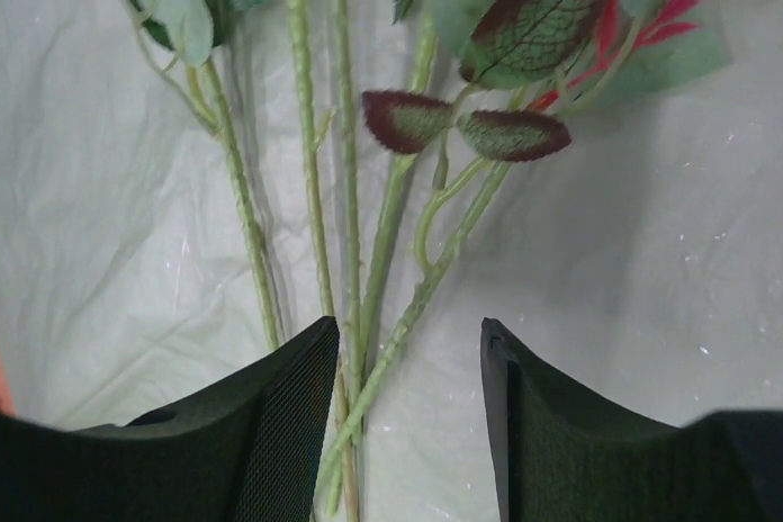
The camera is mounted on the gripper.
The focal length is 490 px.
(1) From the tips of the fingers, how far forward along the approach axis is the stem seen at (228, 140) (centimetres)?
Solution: 7.9
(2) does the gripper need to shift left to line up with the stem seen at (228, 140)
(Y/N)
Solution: Y
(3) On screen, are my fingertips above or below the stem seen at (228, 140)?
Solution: below
